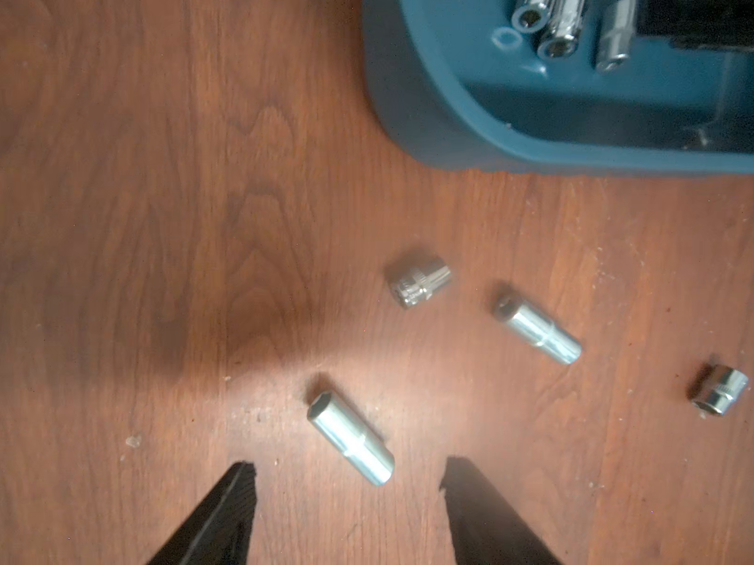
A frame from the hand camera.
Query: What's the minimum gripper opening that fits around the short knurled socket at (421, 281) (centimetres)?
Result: 1.6 centimeters
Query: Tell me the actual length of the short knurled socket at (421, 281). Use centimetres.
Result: 2.7 centimeters
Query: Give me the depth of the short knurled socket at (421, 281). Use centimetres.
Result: 14.5 centimeters
